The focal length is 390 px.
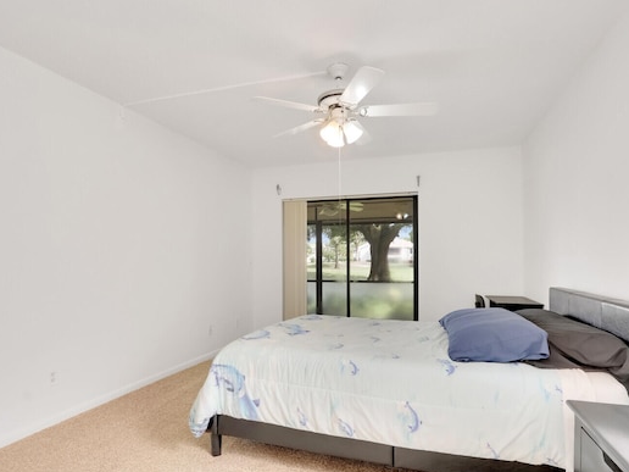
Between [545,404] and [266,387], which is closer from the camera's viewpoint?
[545,404]

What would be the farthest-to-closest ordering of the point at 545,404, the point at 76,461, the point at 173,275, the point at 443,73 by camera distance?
the point at 173,275 > the point at 443,73 > the point at 76,461 > the point at 545,404

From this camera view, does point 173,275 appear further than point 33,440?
Yes

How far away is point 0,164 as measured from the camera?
8.09ft

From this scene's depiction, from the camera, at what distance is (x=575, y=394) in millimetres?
1924

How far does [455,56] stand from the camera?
266 cm

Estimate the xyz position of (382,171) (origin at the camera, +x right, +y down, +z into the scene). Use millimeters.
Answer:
(888, -855, 5258)

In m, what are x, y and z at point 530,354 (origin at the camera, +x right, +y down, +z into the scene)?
(1.14, 0.62, 2.12)

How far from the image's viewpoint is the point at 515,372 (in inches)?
80.2

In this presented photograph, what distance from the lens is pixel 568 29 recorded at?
7.72ft

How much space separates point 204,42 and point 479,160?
372 centimetres

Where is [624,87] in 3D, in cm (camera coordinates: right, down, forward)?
(165, -79, 219)

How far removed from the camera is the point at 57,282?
2.83 metres

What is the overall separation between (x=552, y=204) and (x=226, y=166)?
366 cm

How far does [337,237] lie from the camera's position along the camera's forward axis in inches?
226

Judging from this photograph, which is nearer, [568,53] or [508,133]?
[568,53]

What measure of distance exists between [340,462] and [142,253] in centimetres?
251

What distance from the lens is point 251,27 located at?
2.26 m

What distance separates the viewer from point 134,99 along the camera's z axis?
3285 mm

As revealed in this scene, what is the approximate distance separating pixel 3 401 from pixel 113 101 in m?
2.43

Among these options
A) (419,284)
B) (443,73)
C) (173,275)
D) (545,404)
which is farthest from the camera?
(419,284)

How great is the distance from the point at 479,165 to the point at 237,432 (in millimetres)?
4136

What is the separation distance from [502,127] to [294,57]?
256cm
